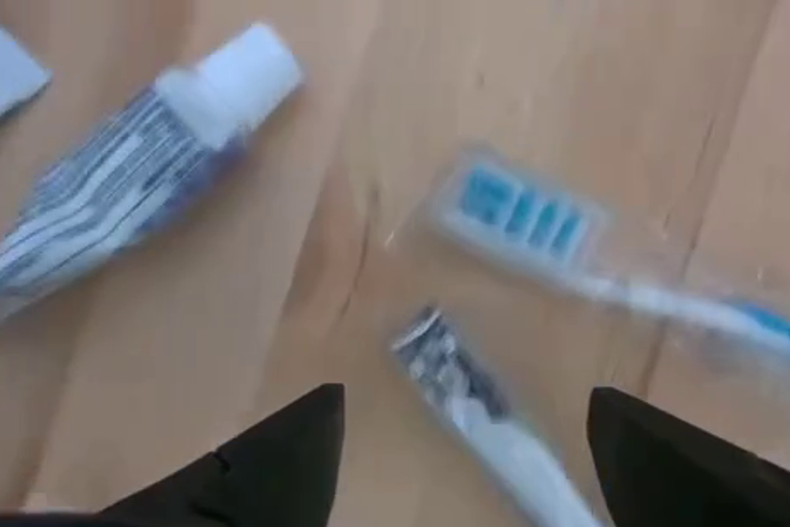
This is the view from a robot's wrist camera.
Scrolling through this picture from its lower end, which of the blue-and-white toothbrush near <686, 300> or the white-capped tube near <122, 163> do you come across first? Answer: the blue-and-white toothbrush
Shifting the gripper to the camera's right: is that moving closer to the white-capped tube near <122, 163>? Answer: no
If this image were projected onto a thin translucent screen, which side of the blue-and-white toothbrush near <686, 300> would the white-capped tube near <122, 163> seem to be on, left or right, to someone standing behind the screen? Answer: right
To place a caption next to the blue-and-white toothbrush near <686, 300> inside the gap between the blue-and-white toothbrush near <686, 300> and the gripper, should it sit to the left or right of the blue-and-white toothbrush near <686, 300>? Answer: left
